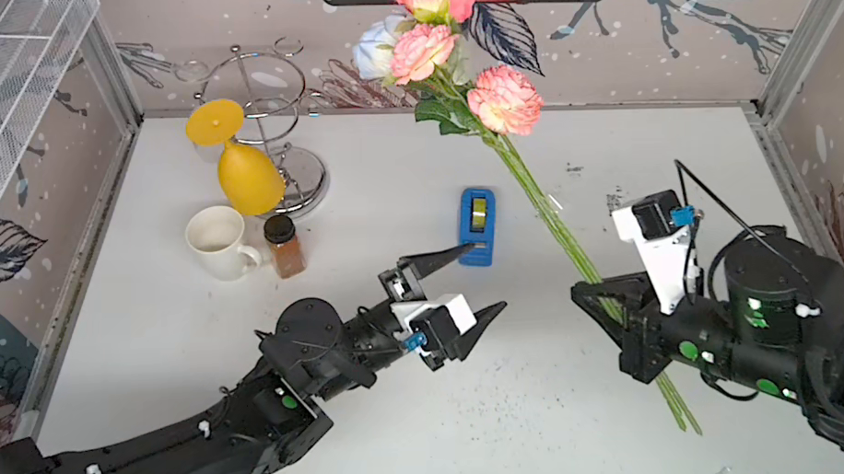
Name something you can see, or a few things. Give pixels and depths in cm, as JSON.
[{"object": "chrome wire glass rack", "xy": [267, 86], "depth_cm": 123.4}, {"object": "white ceramic mug", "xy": [215, 231], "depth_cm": 98.9}, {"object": "yellow plastic wine glass", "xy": [249, 180], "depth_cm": 92.1}]
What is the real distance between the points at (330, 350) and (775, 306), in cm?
33.9
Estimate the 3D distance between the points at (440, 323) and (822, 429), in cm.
28.2
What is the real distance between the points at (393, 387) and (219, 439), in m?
0.361
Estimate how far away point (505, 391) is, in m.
0.897
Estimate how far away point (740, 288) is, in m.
0.449
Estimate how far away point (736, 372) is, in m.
0.501
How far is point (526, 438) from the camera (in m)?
0.861
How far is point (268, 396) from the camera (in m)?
0.620
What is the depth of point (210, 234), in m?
0.983
